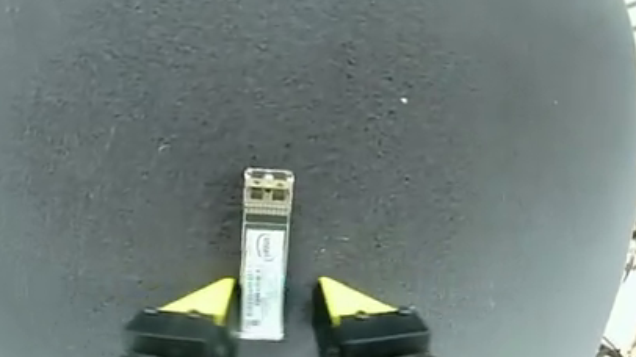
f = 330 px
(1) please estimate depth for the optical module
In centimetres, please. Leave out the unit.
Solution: 9.6
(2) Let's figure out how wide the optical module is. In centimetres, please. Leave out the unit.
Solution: 1.4
